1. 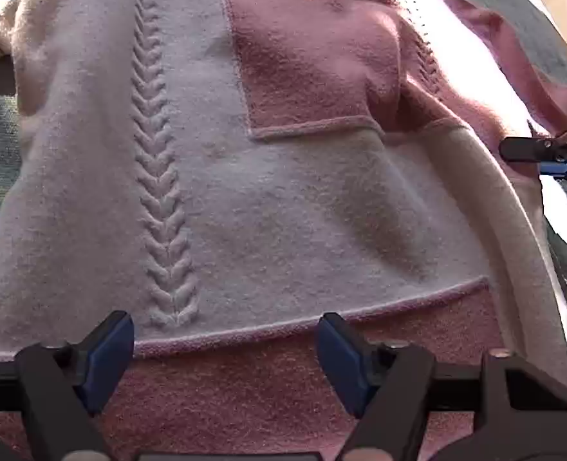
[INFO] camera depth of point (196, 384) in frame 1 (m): 0.19
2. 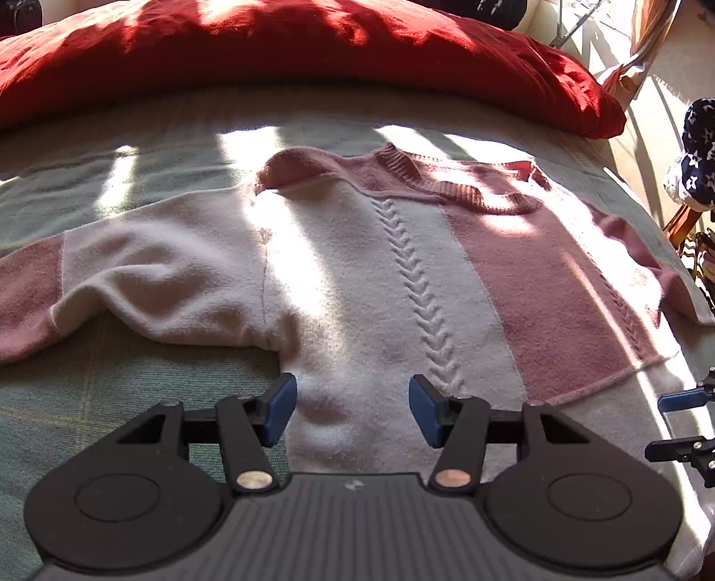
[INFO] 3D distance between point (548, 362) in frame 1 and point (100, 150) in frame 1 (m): 0.27
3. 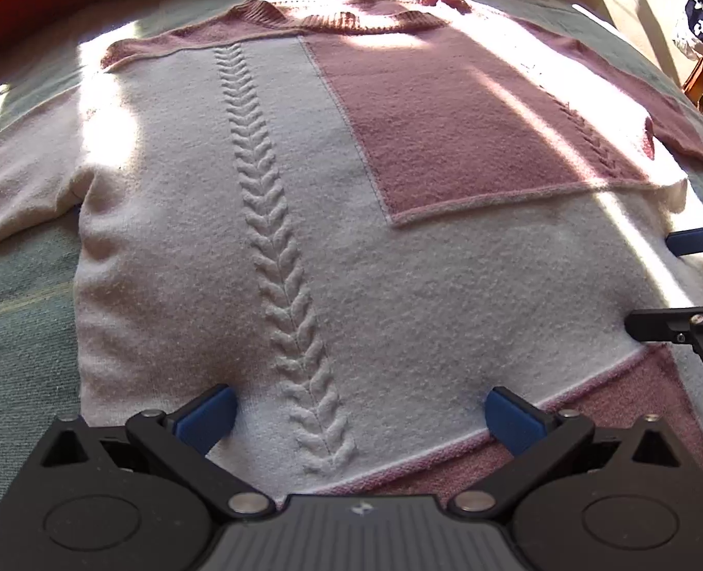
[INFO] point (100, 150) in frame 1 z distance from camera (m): 0.19
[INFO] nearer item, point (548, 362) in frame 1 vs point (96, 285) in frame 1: point (96, 285) in frame 1
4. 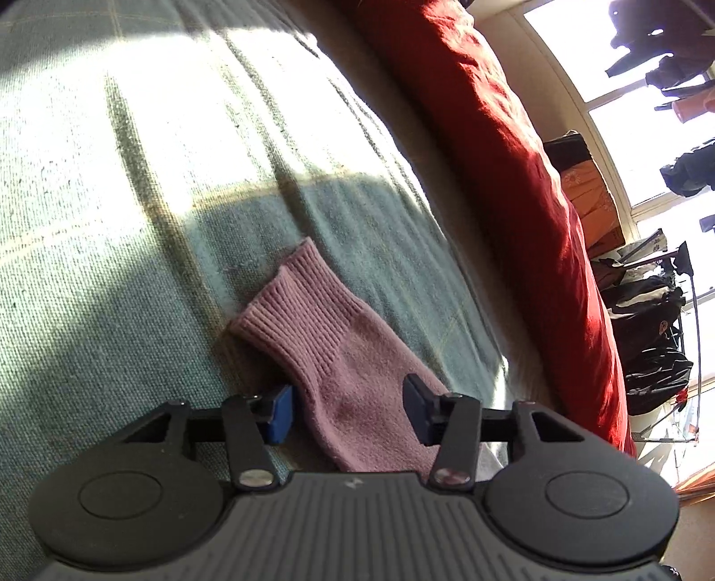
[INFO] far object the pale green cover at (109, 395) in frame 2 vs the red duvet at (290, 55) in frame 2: red duvet
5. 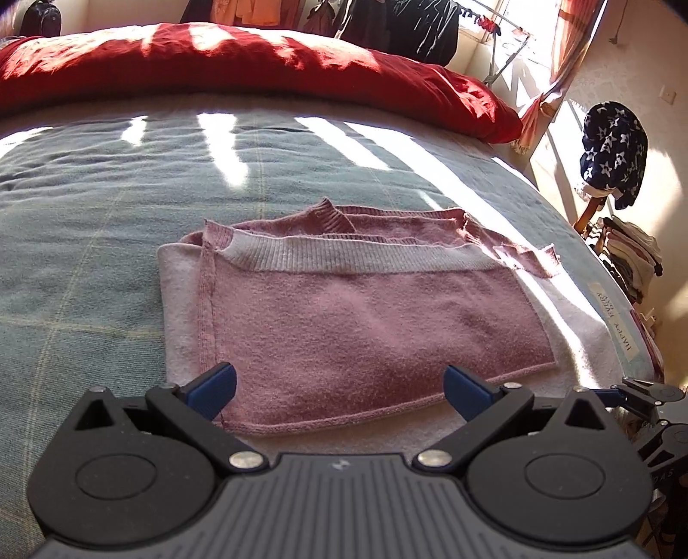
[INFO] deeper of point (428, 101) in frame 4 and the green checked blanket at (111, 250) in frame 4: point (428, 101) in frame 4
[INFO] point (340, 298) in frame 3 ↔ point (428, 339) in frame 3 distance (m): 0.04
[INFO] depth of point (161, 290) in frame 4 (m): 0.11
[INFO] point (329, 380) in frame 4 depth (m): 0.16
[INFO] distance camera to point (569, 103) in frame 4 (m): 1.51
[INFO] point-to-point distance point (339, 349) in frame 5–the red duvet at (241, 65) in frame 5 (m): 0.66
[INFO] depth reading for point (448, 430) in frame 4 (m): 0.08
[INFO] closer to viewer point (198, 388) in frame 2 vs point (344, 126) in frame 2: point (198, 388) in frame 2
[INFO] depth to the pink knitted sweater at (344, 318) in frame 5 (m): 0.22
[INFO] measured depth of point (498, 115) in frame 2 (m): 0.53
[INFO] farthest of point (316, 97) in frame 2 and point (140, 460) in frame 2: point (316, 97) in frame 2
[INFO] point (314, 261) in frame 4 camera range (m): 0.17
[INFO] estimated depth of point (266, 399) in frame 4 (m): 0.11
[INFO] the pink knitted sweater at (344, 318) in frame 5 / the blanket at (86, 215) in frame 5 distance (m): 0.28
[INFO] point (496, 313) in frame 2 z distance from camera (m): 0.23
